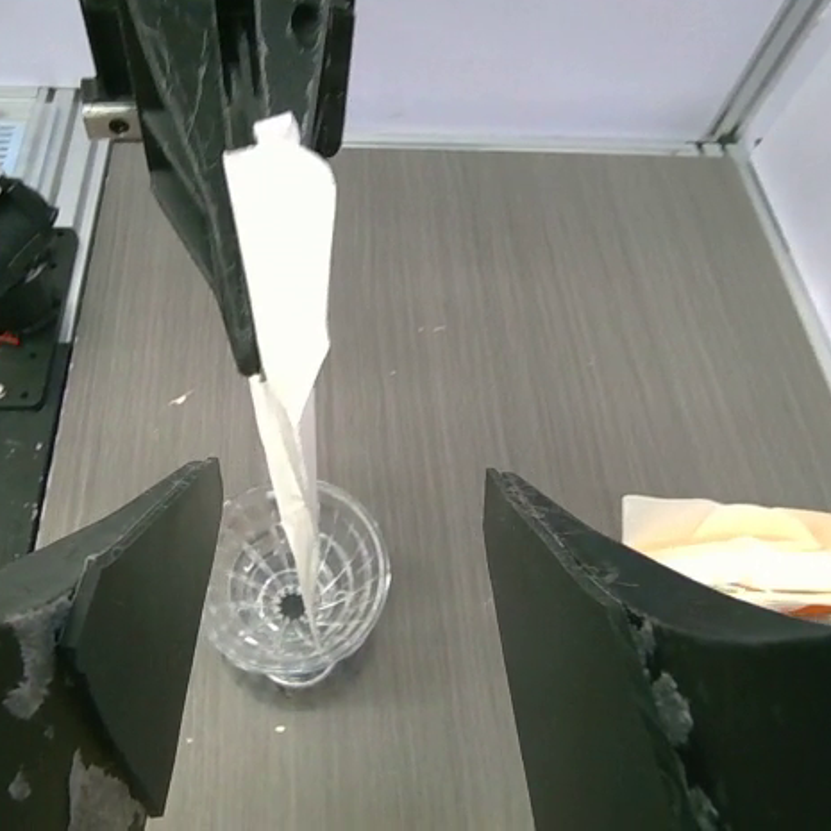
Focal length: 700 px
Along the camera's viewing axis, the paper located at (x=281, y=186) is 16 centimeters out.
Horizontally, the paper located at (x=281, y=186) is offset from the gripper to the left.
